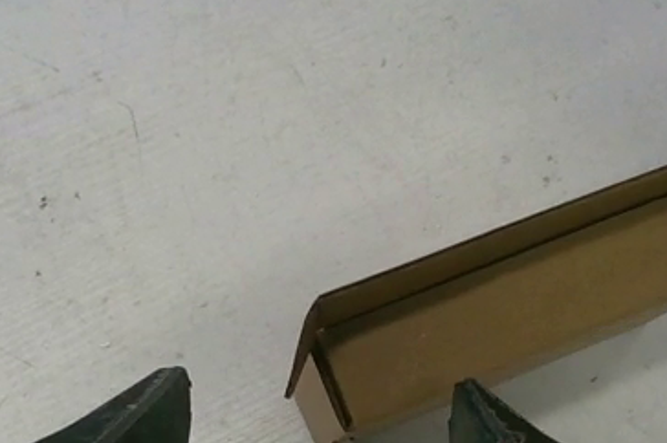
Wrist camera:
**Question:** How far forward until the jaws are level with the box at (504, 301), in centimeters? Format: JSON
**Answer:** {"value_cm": 3.1}

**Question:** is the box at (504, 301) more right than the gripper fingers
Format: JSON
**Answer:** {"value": true}

